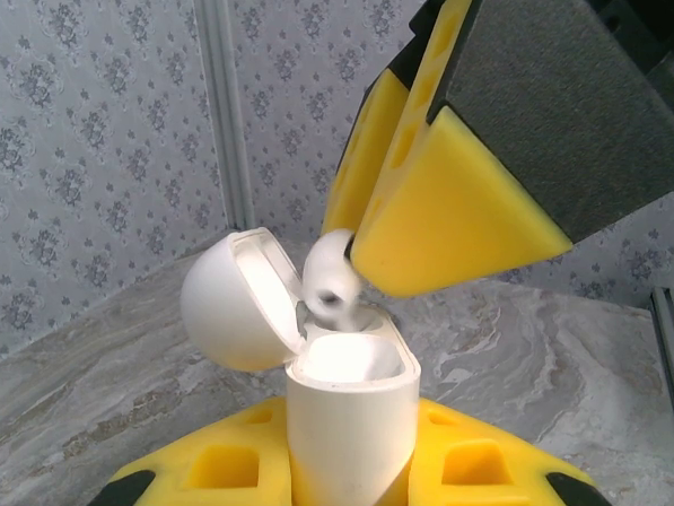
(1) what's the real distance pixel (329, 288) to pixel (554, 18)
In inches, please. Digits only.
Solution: 2.5
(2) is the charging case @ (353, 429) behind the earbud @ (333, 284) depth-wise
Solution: No
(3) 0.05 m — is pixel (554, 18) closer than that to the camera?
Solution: No
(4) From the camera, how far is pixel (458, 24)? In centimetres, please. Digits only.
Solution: 8.2
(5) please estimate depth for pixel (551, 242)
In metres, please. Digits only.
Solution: 0.079
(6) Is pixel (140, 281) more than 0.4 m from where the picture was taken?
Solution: Yes
